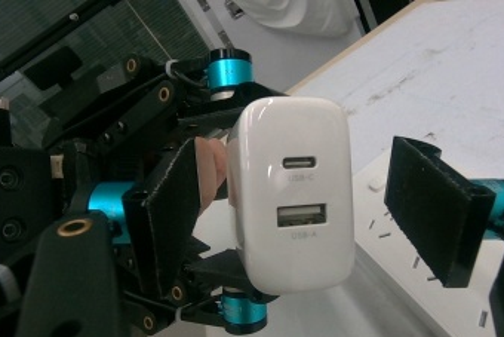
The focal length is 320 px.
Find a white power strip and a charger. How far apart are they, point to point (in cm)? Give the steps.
White power strip: pixel (452, 308), depth ≈ 15.3 cm
Charger: pixel (288, 167), depth ≈ 8.0 cm
Offset across the image ≈ 10.6 cm
Depth offset = 15.3 − 8.0 = 7.3 cm
Total distance = √(offset across the image² + depth offset²) = √(10.6² + 7.3²) = 12.9 cm
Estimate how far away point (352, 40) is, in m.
1.796
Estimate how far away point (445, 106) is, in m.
0.316
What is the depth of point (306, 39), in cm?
177.2
